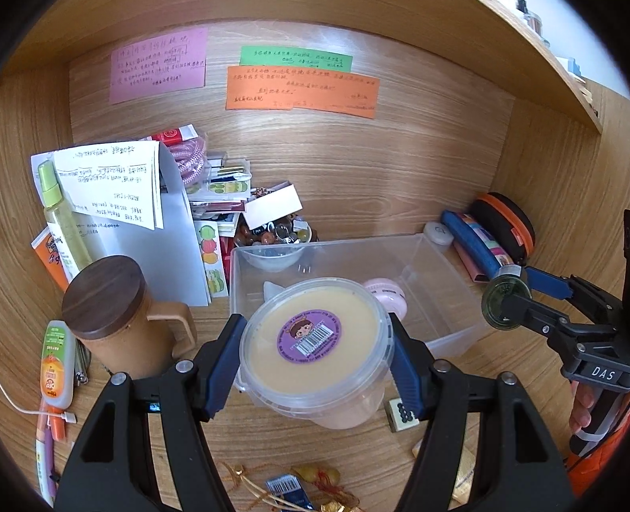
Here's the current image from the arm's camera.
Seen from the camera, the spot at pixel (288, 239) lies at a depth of 31.4 centimetres.
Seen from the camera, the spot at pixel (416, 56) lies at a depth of 25.0 centimetres.
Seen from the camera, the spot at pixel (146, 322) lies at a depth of 16.0 centimetres.
